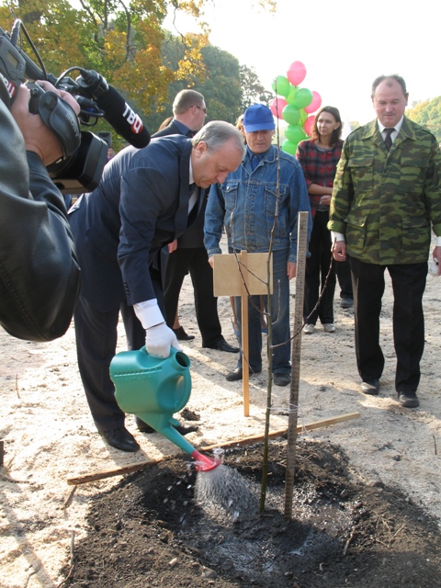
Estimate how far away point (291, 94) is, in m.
10.516
